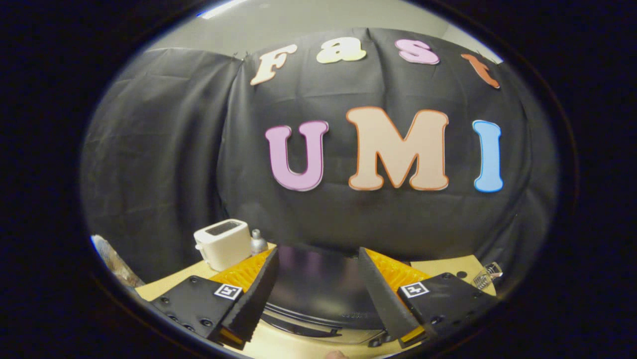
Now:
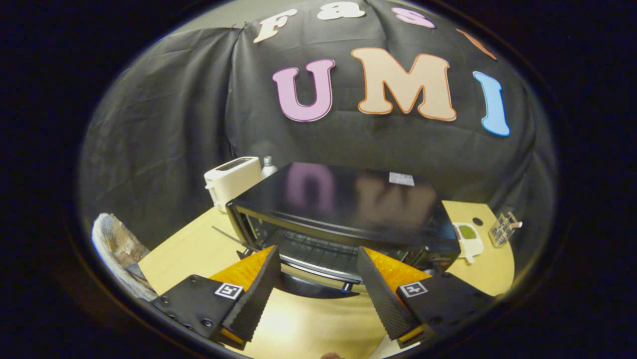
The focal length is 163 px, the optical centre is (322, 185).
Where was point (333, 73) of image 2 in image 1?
[326, 139]
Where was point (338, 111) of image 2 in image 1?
[328, 184]
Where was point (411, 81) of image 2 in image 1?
[405, 149]
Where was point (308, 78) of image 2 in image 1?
[301, 142]
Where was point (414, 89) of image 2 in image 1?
[408, 160]
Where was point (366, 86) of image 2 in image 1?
[358, 158]
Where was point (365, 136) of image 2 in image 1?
[354, 209]
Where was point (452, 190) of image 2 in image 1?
[438, 250]
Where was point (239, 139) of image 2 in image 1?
[229, 198]
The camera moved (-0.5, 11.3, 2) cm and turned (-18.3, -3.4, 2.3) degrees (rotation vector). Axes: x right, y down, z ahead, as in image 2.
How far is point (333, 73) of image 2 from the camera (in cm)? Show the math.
In image 1: (326, 139)
Lens distortion: too large to triangulate
Depth by eye ≈ 46.2 cm
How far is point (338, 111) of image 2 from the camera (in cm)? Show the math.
In image 1: (328, 184)
Lens distortion: too large to triangulate
Depth by eye ≈ 55.1 cm
